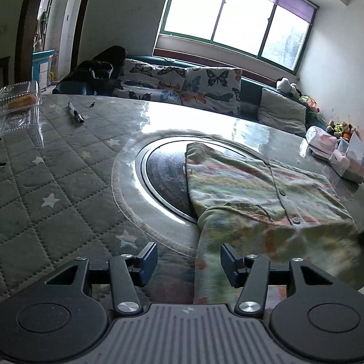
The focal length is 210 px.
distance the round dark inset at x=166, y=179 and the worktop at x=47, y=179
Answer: roughly 0.167 m
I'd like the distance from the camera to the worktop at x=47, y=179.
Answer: roughly 0.236 m
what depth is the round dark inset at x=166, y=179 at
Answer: roughly 0.296 m
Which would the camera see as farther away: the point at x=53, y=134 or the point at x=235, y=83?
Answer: the point at x=235, y=83
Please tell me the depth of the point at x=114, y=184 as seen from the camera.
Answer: roughly 0.258 m
